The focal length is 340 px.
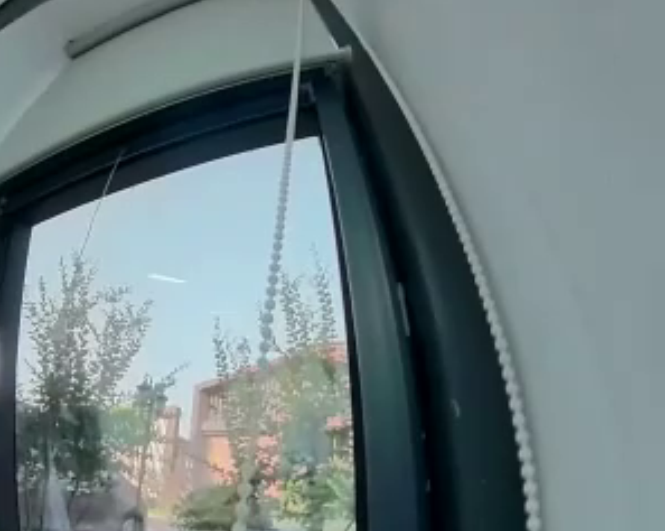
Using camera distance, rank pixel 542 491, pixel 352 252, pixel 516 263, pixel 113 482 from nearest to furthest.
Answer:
pixel 542 491 → pixel 516 263 → pixel 352 252 → pixel 113 482

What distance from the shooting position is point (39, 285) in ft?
1.657

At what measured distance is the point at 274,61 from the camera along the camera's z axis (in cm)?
43.4

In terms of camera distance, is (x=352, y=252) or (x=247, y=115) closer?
(x=352, y=252)

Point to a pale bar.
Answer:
[195,14]

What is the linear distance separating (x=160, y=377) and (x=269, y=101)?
1.388ft

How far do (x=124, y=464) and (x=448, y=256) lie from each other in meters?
0.490

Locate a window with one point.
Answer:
[173, 379]

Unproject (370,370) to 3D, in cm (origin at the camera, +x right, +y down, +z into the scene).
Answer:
(2.8, 7.0, 22.7)

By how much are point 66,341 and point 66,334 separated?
0.012 metres

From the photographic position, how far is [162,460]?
369 mm

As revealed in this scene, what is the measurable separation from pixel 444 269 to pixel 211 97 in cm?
40.4

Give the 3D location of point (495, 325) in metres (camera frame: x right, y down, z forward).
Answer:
(0.097, 0.031, 0.198)

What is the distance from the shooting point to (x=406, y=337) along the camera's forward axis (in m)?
0.245

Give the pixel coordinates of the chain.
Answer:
(274,245)

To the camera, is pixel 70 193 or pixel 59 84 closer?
pixel 70 193

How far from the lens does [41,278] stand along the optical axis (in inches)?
20.15

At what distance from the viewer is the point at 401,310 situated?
0.853 feet

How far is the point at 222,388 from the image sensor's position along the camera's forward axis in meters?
0.406

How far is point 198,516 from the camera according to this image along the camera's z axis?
334 mm
